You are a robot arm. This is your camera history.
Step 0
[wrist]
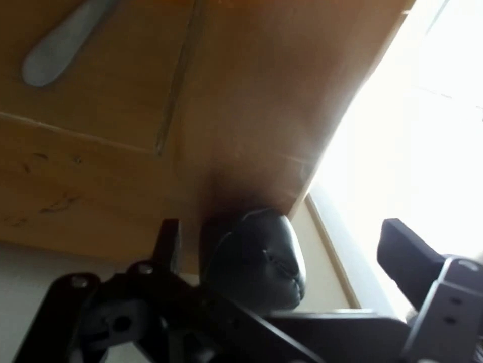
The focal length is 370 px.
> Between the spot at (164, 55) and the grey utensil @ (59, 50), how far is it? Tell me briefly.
Just about 4.2 centimeters.
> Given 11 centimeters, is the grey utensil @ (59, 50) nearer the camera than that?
no
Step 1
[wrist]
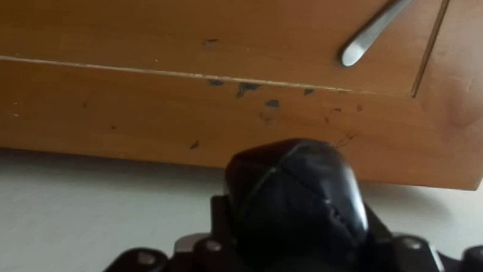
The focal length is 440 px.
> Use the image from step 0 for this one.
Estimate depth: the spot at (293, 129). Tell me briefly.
Looks like 18.0 centimeters.
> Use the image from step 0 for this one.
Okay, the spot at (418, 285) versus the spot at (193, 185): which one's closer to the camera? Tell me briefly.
The spot at (418, 285), by the look of it.
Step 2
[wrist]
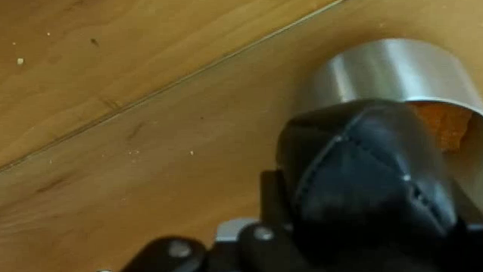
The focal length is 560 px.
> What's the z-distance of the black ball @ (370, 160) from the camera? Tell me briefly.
Approximately 13.9 centimeters.
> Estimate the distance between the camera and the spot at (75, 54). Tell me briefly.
Close to 24.8 centimeters.
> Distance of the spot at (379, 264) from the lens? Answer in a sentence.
The depth is 14.2 centimeters.
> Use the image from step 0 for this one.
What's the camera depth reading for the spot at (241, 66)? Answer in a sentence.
The depth is 16.0 centimeters.
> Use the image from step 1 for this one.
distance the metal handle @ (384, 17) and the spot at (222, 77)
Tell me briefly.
Around 12.0 centimeters.
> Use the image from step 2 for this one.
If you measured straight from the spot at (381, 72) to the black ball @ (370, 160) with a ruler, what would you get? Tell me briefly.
8.3 centimeters
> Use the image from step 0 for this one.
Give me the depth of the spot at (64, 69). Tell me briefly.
15.1 centimeters or so.
